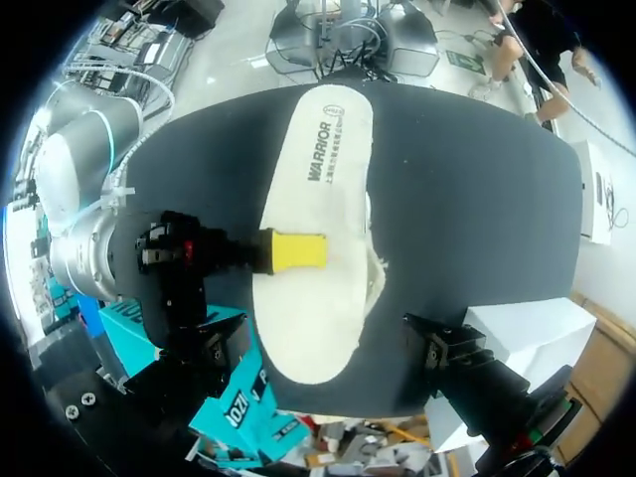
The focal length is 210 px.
[request] Need the farther of the spot at [254, 417] and the spot at [302, 301] from the camera. Use a full sentence.
[reply] Between the spot at [254, 417] and the spot at [302, 301], the greater distance from the camera belongs to the spot at [254, 417].
[request] distance from the spot at [499, 289] to the spot at [223, 348]? Use a full sentence.
[reply] Measured point to point, the spot at [499, 289] and the spot at [223, 348] are 41.8cm apart.
[request] Checking: how far is the spot at [376, 225] from my camera right now? Use a full sentence.
[reply] In this image, the depth of the spot at [376, 225] is roughly 29.2cm.
[request] Estimate depth: the spot at [499, 289]. Use a full sentence.
[reply] In this image, the depth of the spot at [499, 289] is roughly 27.8cm.
[request] Which object lies further away from the lens, the spot at [223, 348] or the spot at [431, 112]? Use a full sentence.
[reply] Looking at the spot at [223, 348] and the spot at [431, 112], the one further back is the spot at [431, 112].
[request] Could you estimate how far the spot at [426, 307] is from the camera? Use a full sentence.
[reply] The spot at [426, 307] sits 30.4cm from the camera.
